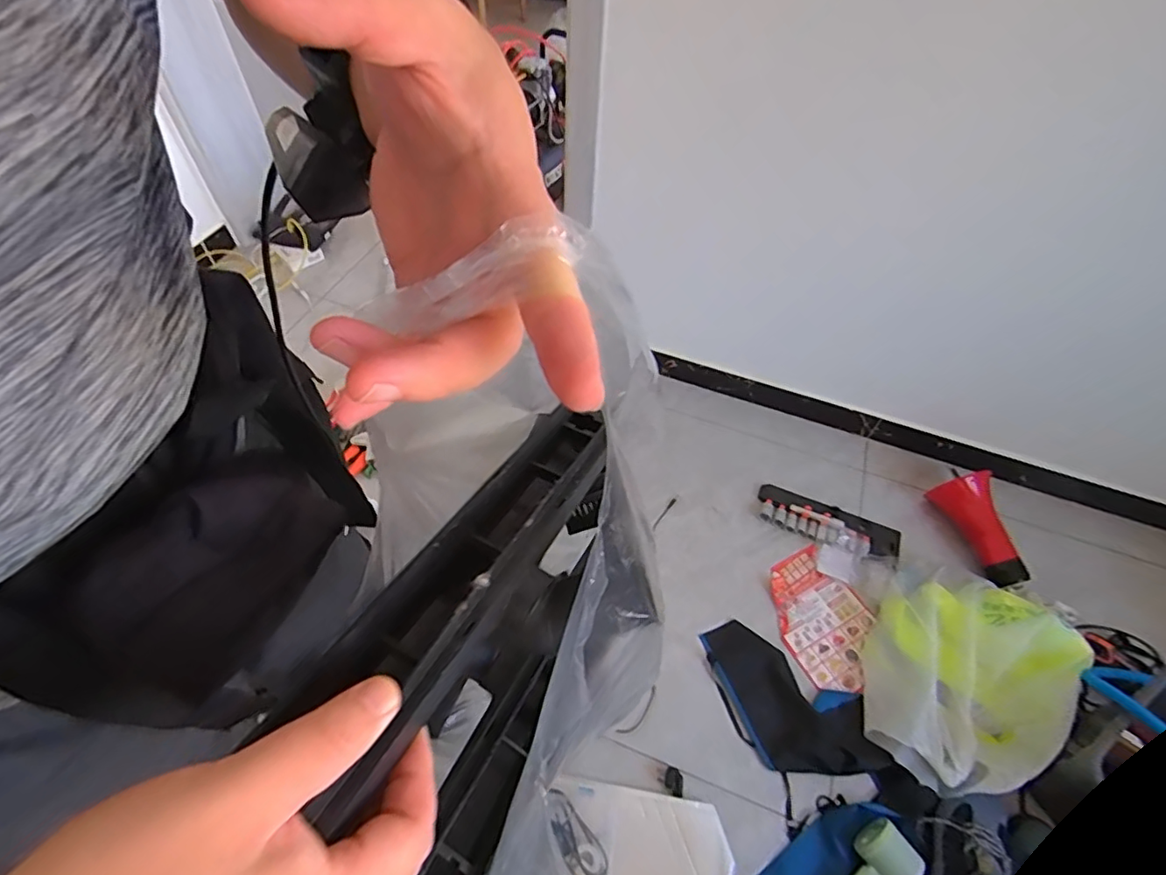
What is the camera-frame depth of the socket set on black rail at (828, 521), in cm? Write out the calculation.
Edges: (758, 500), (899, 550)
Physical size across the line of sight ≈ 34.1 cm
Apparent size = √((899 - 758)² + (550 - 500)²) = 150 px
Focal length ≈ 570 px
Depth = focal length · physical size / apparent size = 570 · 34.1 / 150 = 129.6 cm
